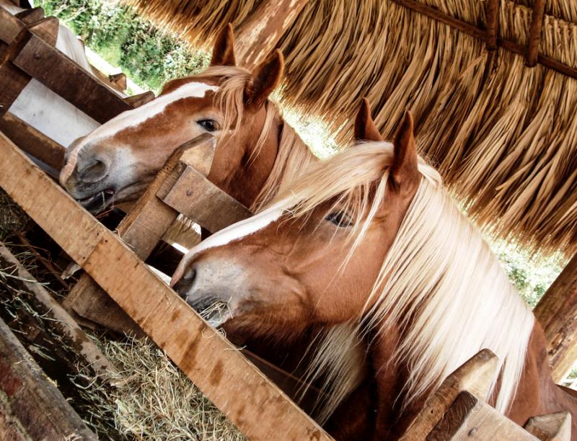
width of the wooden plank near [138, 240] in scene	0.3 ft
